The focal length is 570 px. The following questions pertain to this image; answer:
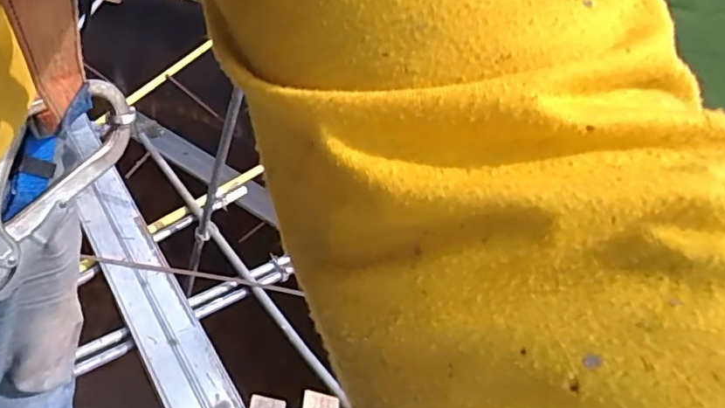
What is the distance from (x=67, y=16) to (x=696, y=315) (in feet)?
0.948

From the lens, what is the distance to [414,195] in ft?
0.371

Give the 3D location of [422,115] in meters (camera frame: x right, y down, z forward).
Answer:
(0.011, -0.017, 0.110)

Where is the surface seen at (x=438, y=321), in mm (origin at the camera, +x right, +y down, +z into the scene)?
(14, 23, 120)

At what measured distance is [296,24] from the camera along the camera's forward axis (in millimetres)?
118

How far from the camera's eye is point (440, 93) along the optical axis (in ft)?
0.359

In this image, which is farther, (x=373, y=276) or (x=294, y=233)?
(x=294, y=233)

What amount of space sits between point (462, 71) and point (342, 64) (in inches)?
0.92

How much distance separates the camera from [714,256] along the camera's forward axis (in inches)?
4.31

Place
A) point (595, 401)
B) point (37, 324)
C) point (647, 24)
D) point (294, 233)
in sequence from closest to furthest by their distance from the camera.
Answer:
point (595, 401)
point (647, 24)
point (294, 233)
point (37, 324)

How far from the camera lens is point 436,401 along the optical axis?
0.115 meters

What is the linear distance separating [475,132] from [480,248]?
2.2cm

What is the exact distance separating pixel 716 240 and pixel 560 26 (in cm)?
4.6

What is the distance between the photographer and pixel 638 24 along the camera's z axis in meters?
0.124

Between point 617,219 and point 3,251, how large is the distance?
1.424 feet

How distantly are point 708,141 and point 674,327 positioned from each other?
40mm

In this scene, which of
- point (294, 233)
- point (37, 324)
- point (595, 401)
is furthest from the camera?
point (37, 324)

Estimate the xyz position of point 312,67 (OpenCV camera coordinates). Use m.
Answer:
(-0.011, -0.029, 0.119)

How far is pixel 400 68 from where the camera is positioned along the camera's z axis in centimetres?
11.4

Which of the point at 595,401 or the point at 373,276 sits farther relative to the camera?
the point at 373,276

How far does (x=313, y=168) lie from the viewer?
128 mm

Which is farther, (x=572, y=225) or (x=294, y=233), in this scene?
(x=294, y=233)

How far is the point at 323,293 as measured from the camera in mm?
138
